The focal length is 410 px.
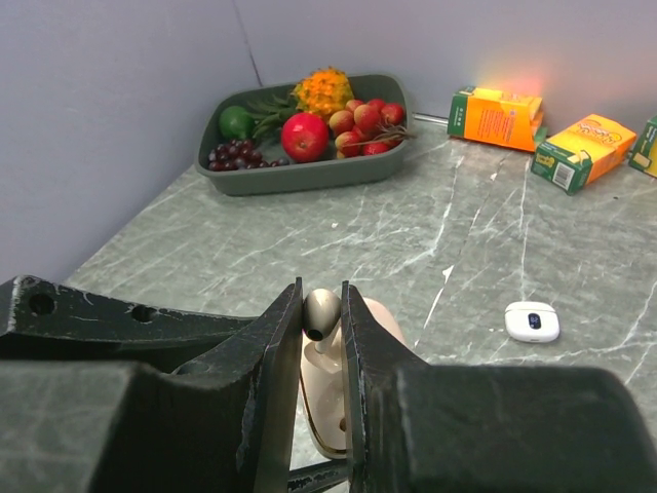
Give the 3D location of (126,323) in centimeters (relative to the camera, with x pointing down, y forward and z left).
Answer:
(2.8, 14.5, 7.6)

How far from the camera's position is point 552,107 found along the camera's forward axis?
0.642 meters

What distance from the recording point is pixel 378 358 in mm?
80

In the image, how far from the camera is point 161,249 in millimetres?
617

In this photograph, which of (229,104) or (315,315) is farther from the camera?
(229,104)

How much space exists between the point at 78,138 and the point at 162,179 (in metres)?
0.165

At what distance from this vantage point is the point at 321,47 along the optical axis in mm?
763

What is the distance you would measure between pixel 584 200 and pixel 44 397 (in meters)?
0.642

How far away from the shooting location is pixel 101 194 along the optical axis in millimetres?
650

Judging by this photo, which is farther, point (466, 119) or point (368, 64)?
point (368, 64)

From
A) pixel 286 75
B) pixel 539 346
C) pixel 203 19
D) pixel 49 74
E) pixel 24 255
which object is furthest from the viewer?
pixel 286 75

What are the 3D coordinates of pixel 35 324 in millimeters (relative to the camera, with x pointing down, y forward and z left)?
(25, 123, 93)

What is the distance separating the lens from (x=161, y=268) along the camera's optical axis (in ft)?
1.933

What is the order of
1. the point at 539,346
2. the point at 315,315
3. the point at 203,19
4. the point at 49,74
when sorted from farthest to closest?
the point at 203,19, the point at 49,74, the point at 539,346, the point at 315,315

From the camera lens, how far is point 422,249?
0.542m

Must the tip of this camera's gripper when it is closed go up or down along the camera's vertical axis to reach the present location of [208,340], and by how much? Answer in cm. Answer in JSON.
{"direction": "down", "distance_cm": 1.9}

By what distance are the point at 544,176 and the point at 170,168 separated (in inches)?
25.05

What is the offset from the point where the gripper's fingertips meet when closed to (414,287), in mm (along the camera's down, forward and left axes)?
(35, 355, -103)

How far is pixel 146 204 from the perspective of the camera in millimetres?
728

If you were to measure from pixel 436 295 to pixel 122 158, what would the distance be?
546 mm

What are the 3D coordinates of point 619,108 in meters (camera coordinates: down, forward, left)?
(-0.202, 0.594, -0.422)

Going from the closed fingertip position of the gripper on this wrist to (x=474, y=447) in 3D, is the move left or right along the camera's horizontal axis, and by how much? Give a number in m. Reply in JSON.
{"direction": "right", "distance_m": 0.016}

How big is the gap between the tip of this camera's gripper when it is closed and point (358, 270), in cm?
38.7

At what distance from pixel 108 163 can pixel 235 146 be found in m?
0.205

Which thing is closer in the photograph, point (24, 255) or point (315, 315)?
point (315, 315)

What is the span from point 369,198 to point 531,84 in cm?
31.7

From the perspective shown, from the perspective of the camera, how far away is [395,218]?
58.5 centimetres
